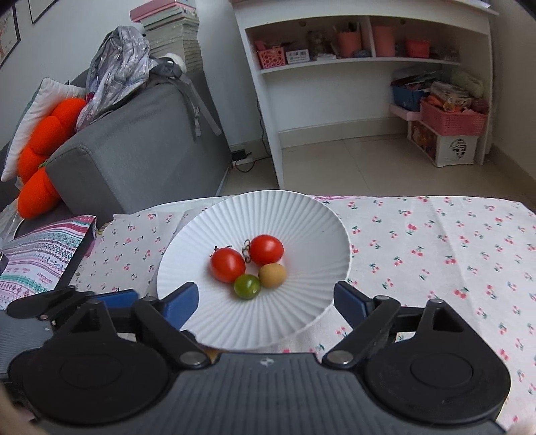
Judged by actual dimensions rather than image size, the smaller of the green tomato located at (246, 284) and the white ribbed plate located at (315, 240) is the green tomato.
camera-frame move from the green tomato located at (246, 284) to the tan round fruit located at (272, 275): 26 millimetres right, 9 millimetres up and 4 millimetres forward
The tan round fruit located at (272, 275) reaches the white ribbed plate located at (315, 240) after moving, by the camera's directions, 48 millimetres right, 34 millimetres up and 21 millimetres forward.
